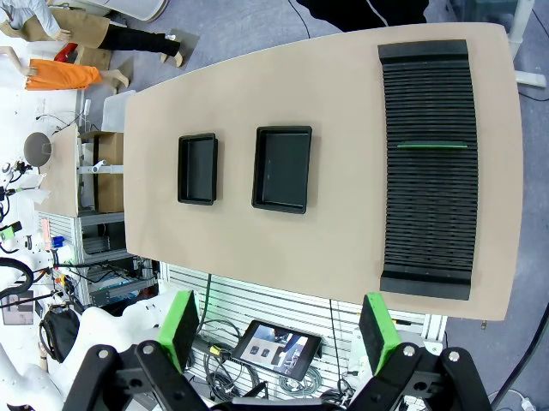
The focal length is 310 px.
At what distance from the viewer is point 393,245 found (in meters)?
0.566

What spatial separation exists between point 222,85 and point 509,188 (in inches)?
28.70

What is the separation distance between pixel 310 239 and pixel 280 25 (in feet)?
4.926

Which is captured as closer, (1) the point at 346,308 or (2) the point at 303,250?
(2) the point at 303,250

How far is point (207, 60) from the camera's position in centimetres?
190.3

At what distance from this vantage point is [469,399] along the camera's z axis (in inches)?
2.59

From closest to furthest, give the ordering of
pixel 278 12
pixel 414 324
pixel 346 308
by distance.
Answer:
pixel 414 324
pixel 346 308
pixel 278 12

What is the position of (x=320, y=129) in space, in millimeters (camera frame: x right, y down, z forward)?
(99, -183, 648)

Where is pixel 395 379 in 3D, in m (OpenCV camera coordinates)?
(0.037, 0.050, 0.078)

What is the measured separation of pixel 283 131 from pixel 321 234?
24.6cm

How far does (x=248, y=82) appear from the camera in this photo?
2.398ft

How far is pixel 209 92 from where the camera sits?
0.799 m

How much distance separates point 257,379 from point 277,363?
0.249m

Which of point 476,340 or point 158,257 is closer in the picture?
point 158,257

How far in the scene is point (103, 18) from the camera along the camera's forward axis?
4.613 ft

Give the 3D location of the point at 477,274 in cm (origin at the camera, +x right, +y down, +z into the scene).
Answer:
(39.3, 11.9, 49.7)

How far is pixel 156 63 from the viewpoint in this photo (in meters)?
2.194

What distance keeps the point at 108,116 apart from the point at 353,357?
2611mm

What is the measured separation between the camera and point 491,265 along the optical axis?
0.481 metres

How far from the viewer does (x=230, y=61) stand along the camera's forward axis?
756 millimetres

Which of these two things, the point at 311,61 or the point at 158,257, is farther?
the point at 158,257

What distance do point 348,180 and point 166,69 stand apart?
6.880 feet

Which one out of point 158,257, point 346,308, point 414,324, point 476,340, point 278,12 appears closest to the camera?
point 414,324
